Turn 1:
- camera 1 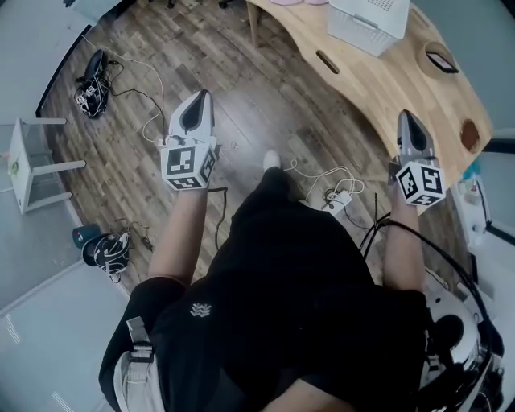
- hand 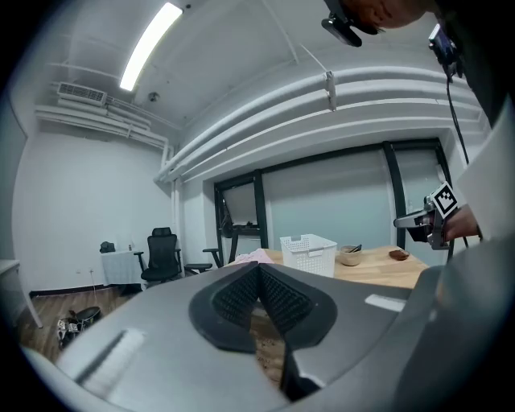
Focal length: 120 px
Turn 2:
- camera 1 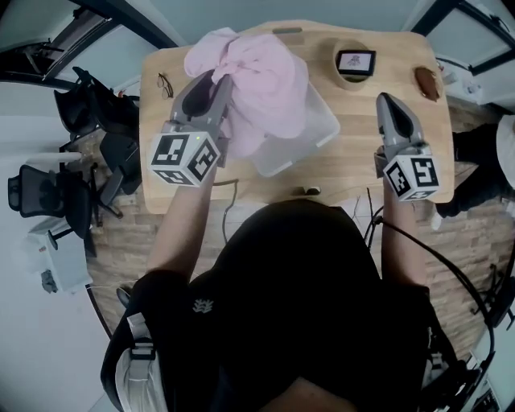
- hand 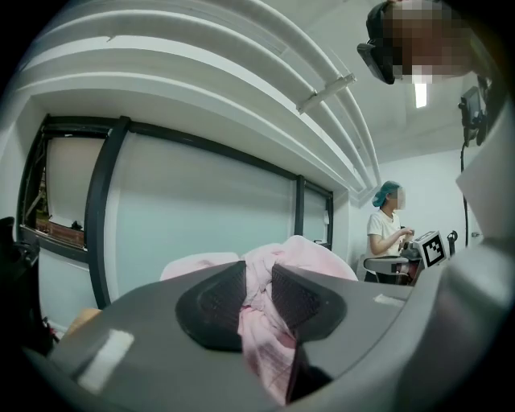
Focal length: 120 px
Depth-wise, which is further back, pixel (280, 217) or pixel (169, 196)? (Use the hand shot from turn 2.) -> Pixel (280, 217).
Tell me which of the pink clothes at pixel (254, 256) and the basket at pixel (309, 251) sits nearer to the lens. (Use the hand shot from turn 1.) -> The basket.
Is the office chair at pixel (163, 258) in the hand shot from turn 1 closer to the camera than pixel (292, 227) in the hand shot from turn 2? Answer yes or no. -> No.
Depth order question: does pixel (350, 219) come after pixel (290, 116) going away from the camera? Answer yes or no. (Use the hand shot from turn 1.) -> Yes.
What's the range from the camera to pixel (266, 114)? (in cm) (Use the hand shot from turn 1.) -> Around 99.3 centimeters.
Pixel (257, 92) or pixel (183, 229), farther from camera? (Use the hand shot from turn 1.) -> Pixel (183, 229).
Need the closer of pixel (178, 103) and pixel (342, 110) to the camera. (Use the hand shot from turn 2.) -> Pixel (178, 103).
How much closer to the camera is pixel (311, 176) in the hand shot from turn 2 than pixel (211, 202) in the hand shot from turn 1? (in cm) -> 74.5 centimeters.
